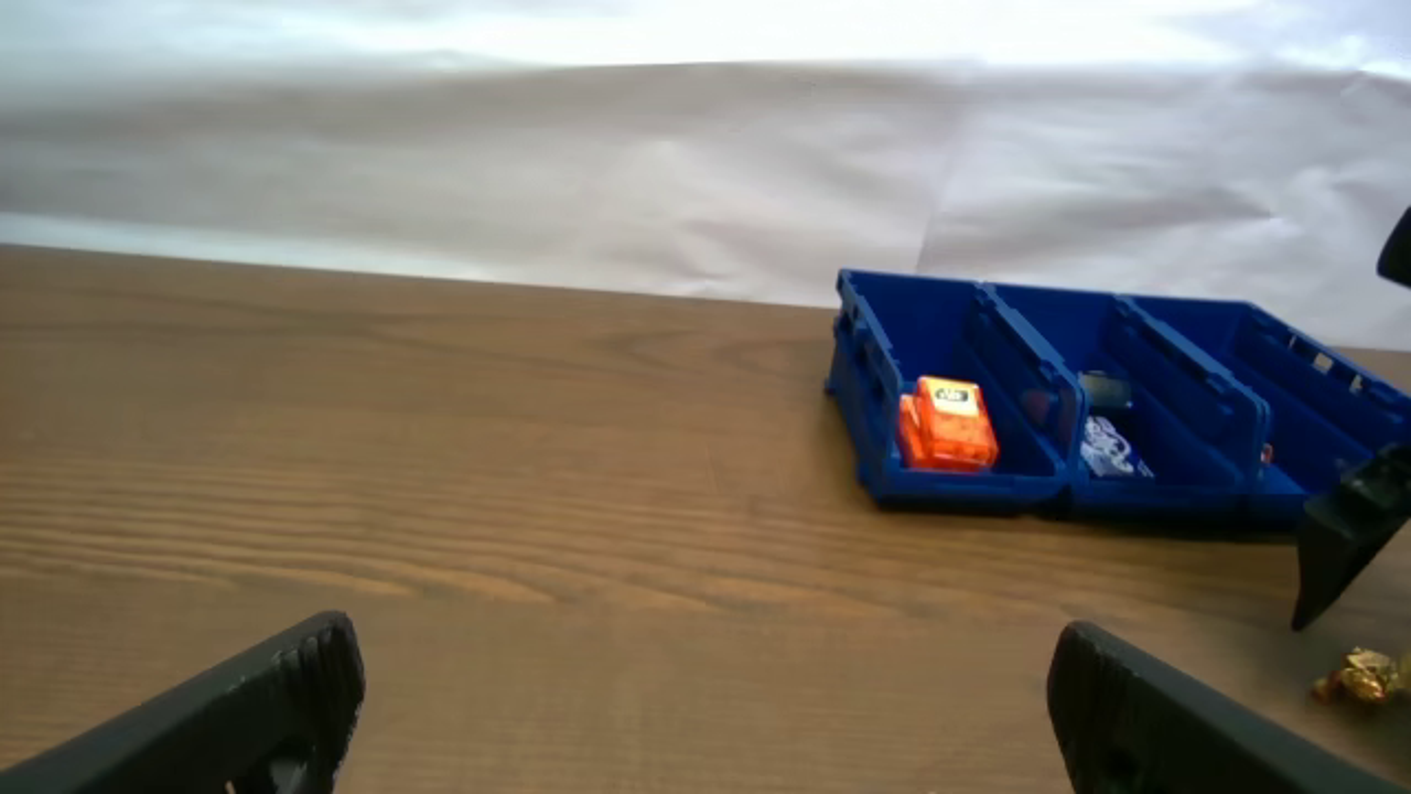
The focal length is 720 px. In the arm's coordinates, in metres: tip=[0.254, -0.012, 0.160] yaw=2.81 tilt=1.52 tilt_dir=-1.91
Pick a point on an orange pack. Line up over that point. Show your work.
Orange pack: at (949, 433)
Where the gripper would land: below the image
Error right in the image ≈ 0.136 m
Error up in the image ≈ 0.270 m
Image right, in the arm's axes = (cos(yaw), sin(yaw)) = (cos(2.81), sin(2.81)) = (-0.946, 0.326)
Image up, in the arm's axes = (-sin(yaw), cos(yaw)) = (-0.326, -0.946)
Move = error right · image right + error up · image up = 0.136 · (-0.946, 0.326) + 0.270 · (-0.326, -0.946) = (-0.217, -0.211) m
Goal = tip + move = (0.254, -0.012) + (-0.217, -0.211) = (0.037, -0.223) m
Distance to move = √((-0.217)² + (-0.211)²) = 0.303 m
Lined up to begin with (within 0.02 m)? 0.303 ≥ 0.02, so no
